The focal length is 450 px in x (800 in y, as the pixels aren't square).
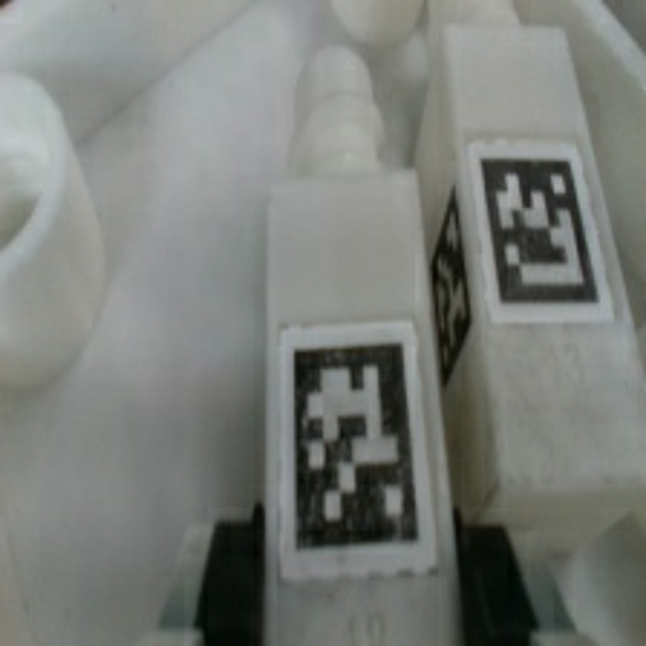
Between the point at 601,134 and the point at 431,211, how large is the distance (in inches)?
2.02

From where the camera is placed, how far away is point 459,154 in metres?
0.097

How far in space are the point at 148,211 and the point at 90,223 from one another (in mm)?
16

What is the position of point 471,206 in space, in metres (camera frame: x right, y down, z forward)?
(0.029, -0.013, 0.093)

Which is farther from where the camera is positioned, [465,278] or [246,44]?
[246,44]

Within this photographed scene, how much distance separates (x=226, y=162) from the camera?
13.1 centimetres

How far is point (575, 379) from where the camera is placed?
8.2 centimetres

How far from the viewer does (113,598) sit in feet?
0.319

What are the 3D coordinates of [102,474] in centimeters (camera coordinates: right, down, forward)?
(-5.2, 2.0, 10.5)

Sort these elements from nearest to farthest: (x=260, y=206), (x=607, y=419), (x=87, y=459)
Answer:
(x=607, y=419) < (x=87, y=459) < (x=260, y=206)

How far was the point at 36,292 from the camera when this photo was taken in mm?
100

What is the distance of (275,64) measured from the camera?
0.469ft

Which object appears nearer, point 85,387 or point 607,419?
point 607,419

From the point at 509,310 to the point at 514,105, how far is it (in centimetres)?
3.0

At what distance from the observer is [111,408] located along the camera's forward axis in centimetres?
10.9

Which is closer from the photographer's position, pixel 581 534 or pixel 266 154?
pixel 581 534

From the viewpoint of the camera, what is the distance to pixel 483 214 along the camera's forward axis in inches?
3.63

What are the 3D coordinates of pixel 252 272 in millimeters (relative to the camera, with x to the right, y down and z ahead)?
(-20, -7, 122)

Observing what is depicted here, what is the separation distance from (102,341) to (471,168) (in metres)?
0.091

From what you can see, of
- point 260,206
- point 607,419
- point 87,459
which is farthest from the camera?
point 260,206

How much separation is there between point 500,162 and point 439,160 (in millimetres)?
15

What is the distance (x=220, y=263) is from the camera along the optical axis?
122 mm

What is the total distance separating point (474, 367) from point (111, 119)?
0.110 m
